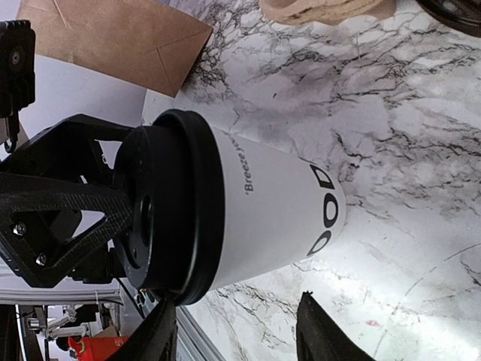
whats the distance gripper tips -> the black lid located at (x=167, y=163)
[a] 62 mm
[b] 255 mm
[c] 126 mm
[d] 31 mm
a

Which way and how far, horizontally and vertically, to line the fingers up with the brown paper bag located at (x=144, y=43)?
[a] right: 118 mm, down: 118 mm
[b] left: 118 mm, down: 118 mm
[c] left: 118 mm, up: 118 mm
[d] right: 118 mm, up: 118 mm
c

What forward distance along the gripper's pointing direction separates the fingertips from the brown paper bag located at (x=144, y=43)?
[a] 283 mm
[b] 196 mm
a

